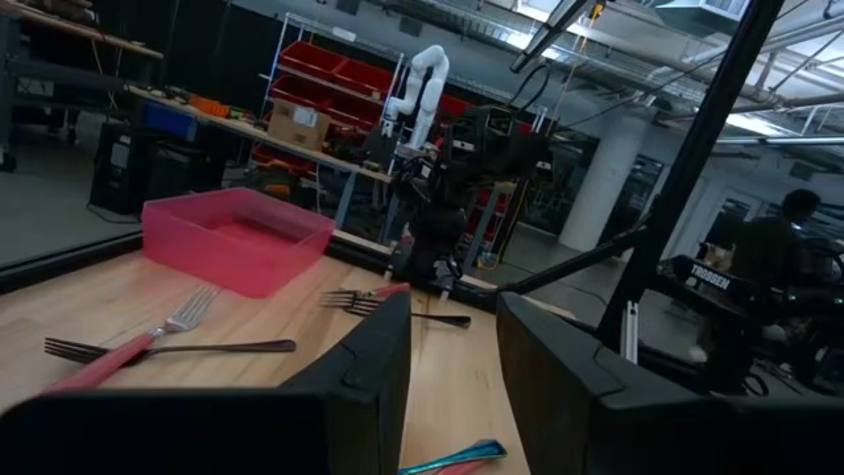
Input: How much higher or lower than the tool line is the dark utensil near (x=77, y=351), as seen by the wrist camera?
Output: Down: 5.6 in.
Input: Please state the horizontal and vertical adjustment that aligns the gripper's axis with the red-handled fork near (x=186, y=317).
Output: Left: 10.3 in, down: 6.7 in.
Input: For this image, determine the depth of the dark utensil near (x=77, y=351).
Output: Around 13.3 in.
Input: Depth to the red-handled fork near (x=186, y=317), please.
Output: Around 17.5 in.
